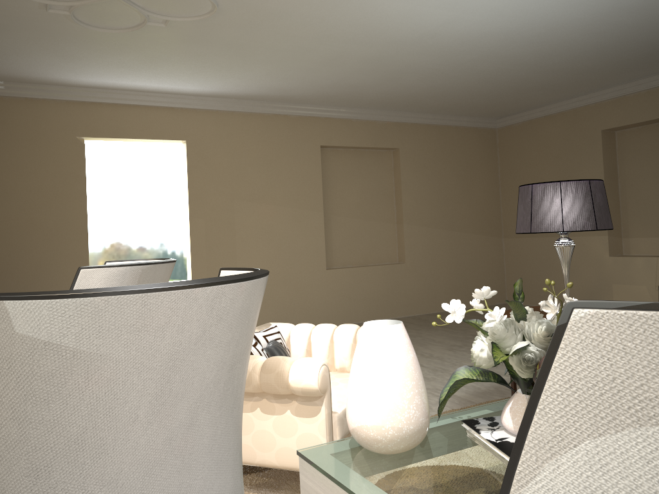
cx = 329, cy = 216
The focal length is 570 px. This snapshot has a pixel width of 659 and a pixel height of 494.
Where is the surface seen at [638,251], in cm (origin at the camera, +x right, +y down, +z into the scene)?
(322, 36, 593)

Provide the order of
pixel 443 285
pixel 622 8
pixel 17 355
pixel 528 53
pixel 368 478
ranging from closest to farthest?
pixel 17 355 < pixel 622 8 < pixel 528 53 < pixel 368 478 < pixel 443 285

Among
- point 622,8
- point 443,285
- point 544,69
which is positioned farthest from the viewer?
point 443,285

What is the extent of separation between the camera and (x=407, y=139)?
6666 mm

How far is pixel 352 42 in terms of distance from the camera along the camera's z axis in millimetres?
4143

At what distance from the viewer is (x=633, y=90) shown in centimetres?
565

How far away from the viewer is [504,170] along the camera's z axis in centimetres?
724

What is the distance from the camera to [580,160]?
625cm

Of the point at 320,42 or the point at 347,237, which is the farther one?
the point at 347,237

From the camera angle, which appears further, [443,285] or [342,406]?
[443,285]

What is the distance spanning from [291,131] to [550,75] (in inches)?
102

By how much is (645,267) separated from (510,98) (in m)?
2.21

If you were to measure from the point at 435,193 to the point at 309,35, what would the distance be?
334cm

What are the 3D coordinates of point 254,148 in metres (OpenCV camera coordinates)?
(-0.76, -0.68, 5.76)

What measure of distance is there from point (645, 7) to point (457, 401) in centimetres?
281

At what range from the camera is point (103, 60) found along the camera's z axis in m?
4.30

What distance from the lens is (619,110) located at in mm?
5829

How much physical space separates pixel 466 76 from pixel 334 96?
4.34 feet

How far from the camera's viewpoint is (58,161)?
4909 millimetres

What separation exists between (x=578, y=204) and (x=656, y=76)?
138 inches

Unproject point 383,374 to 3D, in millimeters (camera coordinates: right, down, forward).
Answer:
(157, 464, 1670)

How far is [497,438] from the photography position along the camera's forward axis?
65.4 inches

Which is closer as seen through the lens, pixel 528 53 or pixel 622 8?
pixel 622 8
